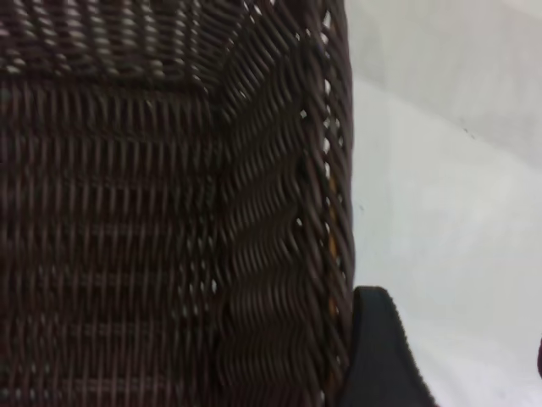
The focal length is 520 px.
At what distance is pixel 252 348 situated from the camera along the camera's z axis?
0.688 ft

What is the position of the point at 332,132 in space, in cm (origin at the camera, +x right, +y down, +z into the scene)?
(2.0, -2.7, 18.2)

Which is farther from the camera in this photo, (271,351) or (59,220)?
(59,220)

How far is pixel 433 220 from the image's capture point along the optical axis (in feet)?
0.943

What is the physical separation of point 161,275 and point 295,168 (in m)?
0.097

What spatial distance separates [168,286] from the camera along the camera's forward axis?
24.7cm

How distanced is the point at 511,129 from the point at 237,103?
0.163 metres

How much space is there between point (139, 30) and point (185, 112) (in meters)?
0.045

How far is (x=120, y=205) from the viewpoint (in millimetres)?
255

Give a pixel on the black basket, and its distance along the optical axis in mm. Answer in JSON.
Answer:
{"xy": [153, 220], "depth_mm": 255}

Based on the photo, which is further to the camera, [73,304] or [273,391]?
[73,304]

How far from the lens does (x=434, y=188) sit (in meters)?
0.293

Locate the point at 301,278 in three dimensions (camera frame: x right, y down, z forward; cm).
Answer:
(0.9, 2.3, 17.5)

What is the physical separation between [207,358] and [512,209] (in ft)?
0.613

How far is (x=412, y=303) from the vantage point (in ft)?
0.897

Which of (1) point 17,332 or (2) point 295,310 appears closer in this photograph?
(2) point 295,310

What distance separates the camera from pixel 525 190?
0.299 metres

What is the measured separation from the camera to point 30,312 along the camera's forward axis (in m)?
0.235
